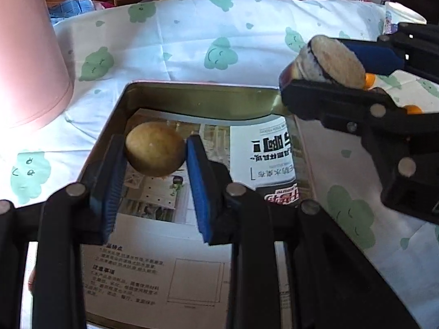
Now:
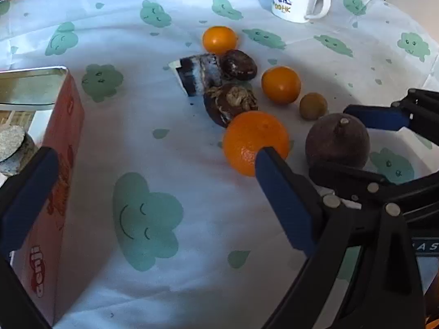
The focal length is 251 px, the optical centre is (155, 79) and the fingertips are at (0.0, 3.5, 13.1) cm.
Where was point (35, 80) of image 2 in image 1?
[231, 96]
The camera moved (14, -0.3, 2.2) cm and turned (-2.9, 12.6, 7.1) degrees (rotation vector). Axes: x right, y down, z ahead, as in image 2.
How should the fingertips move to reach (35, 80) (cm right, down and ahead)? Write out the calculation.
In image 1: (231, 96)
Lens distortion: too large to triangulate
Estimated depth ≈ 20.8 cm
Right of the camera ≈ -10.9 cm
Down from the camera ≈ 0.1 cm
Offset = (right, down, depth) - fingertips = (-10.9, 0.1, 20.8) - (0.0, 3.5, 13.1) = (-10.9, -3.4, 7.7) cm
Between the fingers? no
